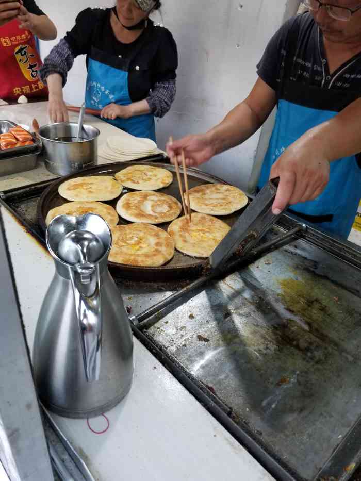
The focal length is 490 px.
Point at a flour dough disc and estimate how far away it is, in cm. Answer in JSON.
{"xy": [84, 210], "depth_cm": 128.9}
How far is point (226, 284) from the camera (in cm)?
111.9
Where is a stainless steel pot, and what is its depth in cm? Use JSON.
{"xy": [69, 148], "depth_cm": 142.9}
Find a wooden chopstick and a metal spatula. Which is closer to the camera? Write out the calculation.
Wooden chopstick: at (179, 180), depth ≈ 132.0 cm
Metal spatula: at (248, 226), depth ≈ 99.6 cm
Depths: 99.6 < 132.0
Closer to the camera: metal spatula
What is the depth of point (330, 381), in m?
0.94
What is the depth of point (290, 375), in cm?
94.0
